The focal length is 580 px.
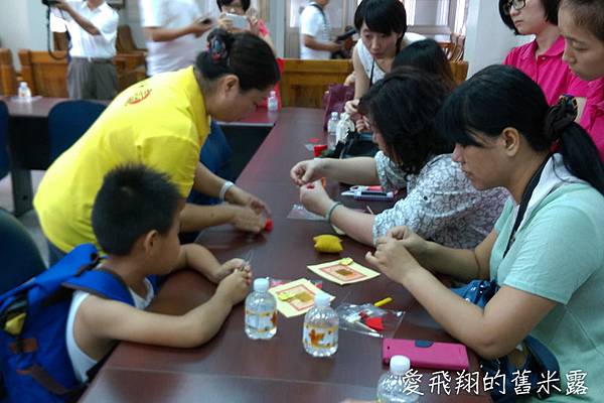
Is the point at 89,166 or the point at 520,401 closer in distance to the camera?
the point at 520,401

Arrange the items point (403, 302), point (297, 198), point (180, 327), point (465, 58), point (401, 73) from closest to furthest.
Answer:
point (180, 327) < point (403, 302) < point (401, 73) < point (297, 198) < point (465, 58)

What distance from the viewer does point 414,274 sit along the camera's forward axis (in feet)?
4.44

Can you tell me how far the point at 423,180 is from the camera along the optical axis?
5.39ft

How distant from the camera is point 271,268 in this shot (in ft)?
5.26

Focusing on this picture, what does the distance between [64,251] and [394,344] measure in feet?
3.31

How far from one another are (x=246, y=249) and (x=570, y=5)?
3.72ft

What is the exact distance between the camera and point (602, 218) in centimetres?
116

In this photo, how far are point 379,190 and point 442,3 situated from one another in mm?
7938

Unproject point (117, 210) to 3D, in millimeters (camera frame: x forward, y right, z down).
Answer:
(1357, -434, 20)

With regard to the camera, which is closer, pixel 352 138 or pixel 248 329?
pixel 248 329

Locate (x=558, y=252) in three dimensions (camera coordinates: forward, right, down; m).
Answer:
(1.13, 0.50, 0.10)

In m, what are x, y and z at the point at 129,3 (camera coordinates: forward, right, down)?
(9.42, -2.82, -3.23)

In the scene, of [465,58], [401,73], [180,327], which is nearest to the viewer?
[180,327]

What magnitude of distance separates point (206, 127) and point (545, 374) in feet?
3.89

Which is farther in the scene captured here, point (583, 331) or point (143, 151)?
point (143, 151)

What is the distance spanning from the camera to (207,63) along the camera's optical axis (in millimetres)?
1776

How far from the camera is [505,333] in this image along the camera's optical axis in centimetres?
117

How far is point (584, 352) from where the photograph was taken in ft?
4.04

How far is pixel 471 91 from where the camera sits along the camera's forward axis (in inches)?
49.9

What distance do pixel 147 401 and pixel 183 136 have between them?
2.45 ft

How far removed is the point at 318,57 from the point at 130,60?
2.90 meters

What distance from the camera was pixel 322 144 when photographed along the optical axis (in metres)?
3.07
